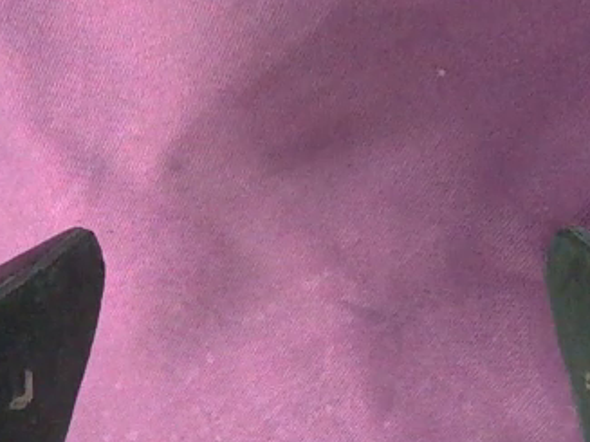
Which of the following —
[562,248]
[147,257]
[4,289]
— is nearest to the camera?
[4,289]

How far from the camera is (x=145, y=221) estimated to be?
0.582 feet

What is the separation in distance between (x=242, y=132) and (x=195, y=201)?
0.066 ft

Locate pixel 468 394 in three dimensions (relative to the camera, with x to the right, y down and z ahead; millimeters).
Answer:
(38, 37, 172)

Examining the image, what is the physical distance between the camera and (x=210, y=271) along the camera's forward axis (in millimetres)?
178

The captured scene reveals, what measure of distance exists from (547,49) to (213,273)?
0.09 m

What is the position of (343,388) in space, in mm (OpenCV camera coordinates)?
(11, 37, 180)

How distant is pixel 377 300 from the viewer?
0.553ft

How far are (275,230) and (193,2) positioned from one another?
5.0 centimetres

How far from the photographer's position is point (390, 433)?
18.2cm

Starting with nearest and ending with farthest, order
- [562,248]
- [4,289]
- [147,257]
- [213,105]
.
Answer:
[4,289], [562,248], [213,105], [147,257]

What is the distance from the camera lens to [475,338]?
166 millimetres

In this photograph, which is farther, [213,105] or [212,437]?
[212,437]

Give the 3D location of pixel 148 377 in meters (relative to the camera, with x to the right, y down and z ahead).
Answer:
(-0.035, 0.038, 0.195)

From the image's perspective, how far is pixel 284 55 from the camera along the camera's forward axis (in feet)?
0.50

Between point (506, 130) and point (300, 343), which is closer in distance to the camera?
point (506, 130)

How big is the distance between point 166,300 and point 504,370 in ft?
0.25

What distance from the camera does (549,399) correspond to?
166 millimetres

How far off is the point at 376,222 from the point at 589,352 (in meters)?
0.05

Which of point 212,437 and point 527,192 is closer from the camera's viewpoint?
point 527,192

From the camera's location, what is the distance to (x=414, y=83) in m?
0.15

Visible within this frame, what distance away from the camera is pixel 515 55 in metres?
0.14

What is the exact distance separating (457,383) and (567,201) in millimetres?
48
